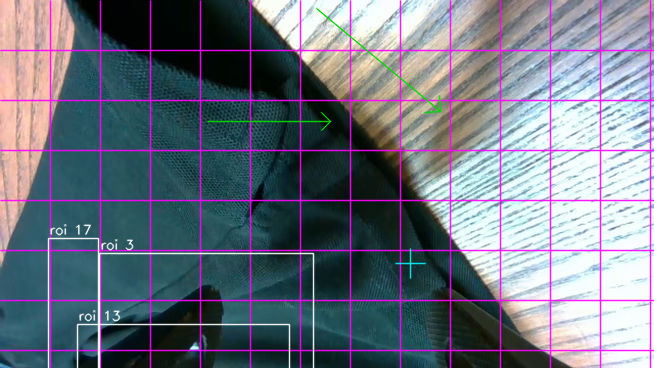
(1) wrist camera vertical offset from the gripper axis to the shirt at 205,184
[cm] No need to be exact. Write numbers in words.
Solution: up by two centimetres
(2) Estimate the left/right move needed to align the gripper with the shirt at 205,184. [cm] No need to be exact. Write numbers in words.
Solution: left by four centimetres
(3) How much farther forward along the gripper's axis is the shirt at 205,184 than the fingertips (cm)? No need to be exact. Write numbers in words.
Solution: four centimetres
